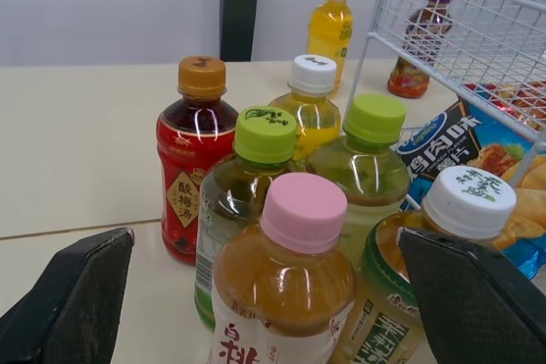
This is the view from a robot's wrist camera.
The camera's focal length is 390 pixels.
Query: From the camera's view, does putting your hand on the right side of the orange cap at x=202, y=78 and pushing move the orange cap at x=202, y=78 toward the white cap at x=471, y=202?
a: yes b: no
Result: b
Query: A guess about which side of the orange cap at x=202, y=78 the pink cap at x=304, y=214 is on turned out incorrect. Which side was guessed, right or left?
a: right b: left
Result: b
Query: If the gripper is at the image centre, which way, right or left, must it move in the image to get away from the white cap at x=471, y=202?
a: right b: left
Result: b
